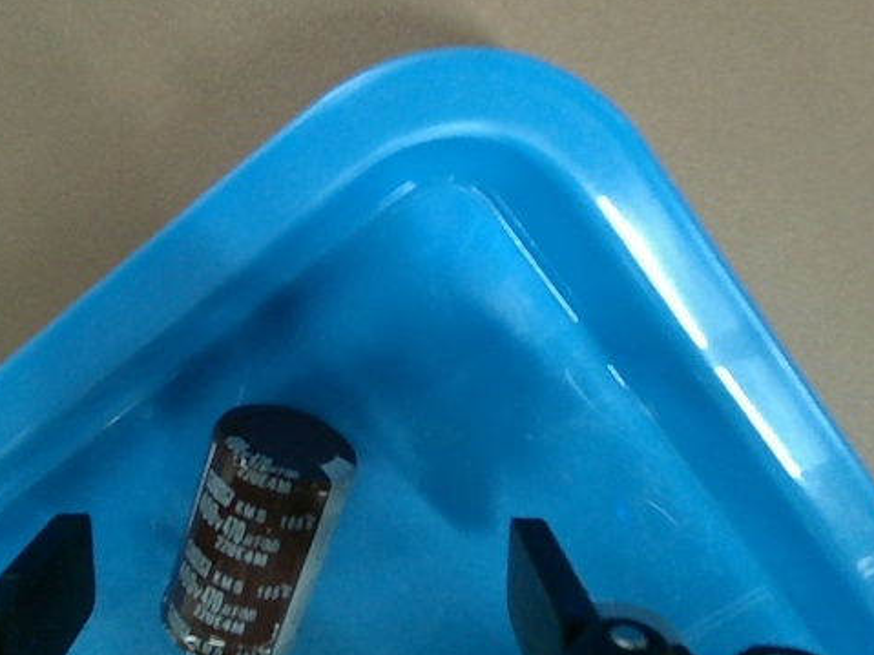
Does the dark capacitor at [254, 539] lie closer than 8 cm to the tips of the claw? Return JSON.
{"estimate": true}
